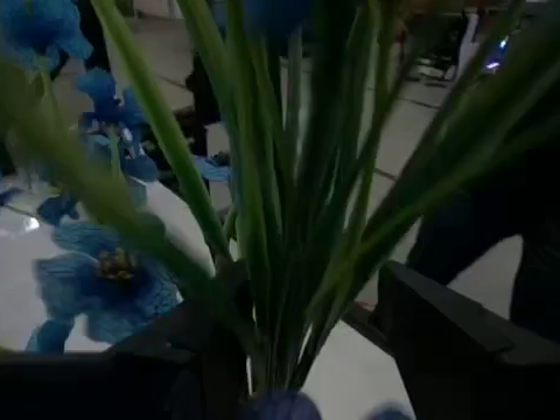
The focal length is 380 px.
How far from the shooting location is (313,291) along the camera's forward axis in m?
0.098

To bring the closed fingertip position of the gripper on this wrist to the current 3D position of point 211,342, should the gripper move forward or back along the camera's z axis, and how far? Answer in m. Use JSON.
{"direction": "back", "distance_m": 0.046}

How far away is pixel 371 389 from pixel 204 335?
1.127ft

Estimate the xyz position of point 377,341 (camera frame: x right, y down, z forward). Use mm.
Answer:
(105, 142, 404)

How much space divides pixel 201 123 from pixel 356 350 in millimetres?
689

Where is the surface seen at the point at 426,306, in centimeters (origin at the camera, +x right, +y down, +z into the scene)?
(3.0, 2.0, 7.8)

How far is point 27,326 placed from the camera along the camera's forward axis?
0.405 metres

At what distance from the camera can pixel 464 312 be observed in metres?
0.072

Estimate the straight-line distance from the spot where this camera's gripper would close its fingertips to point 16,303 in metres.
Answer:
0.455

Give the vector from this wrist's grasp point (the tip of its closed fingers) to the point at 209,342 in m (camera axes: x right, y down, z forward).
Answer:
(-0.024, 0.002, -0.047)

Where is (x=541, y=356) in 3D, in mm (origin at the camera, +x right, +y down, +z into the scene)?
(40, 22, 56)

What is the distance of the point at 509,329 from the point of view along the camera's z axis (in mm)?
65

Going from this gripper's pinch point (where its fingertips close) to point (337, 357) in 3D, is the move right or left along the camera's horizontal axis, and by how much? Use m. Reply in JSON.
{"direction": "right", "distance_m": 0.048}

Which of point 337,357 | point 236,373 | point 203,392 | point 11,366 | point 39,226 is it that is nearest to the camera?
point 11,366

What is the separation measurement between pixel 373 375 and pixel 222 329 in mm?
347

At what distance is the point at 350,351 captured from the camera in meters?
0.390

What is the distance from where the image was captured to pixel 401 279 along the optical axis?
0.091m

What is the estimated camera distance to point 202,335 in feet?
0.207

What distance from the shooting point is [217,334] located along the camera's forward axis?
0.066 metres

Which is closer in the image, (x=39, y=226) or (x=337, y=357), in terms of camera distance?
(x=337, y=357)

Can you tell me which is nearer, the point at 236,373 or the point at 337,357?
the point at 236,373

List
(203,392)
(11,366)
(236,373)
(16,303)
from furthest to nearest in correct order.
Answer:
1. (16,303)
2. (236,373)
3. (203,392)
4. (11,366)

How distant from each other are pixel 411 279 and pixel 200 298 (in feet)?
0.163

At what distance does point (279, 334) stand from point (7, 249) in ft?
1.801

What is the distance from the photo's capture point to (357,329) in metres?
0.416

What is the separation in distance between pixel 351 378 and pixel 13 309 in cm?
37.7

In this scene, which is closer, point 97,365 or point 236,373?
point 97,365
